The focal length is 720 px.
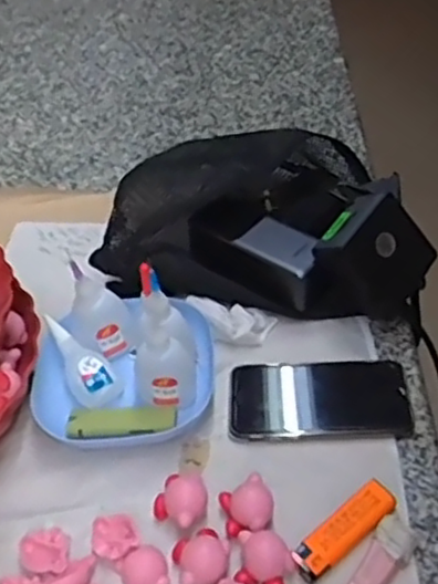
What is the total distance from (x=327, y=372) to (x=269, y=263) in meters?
0.10

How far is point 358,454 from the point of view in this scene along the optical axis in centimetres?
52.9

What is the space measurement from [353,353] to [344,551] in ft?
0.56

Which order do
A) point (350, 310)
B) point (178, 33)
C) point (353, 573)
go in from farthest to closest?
1. point (178, 33)
2. point (350, 310)
3. point (353, 573)

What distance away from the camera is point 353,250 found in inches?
21.96

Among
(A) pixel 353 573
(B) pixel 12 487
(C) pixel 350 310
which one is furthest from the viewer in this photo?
(C) pixel 350 310

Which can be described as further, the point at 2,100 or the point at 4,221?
the point at 2,100

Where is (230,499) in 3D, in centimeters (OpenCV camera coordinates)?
(0.9, 14.1, 50.2)

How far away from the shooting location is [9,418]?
0.53 metres

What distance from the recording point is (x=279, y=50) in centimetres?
99.5

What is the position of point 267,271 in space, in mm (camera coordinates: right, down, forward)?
(41, -18, 610)

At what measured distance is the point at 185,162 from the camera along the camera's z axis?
0.69 metres

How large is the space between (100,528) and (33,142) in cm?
51.4

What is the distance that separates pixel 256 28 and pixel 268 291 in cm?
59.1

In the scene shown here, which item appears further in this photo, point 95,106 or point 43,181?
point 95,106

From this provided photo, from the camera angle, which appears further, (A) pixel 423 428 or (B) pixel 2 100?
(B) pixel 2 100

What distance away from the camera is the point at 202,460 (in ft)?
1.77

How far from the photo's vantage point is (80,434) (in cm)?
54.3

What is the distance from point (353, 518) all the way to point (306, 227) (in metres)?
0.28

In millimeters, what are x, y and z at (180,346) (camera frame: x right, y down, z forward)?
(-28, 40, 543)

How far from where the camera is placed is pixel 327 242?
0.58 m

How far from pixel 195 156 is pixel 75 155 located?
0.646ft

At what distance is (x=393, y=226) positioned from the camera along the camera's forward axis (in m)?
0.57
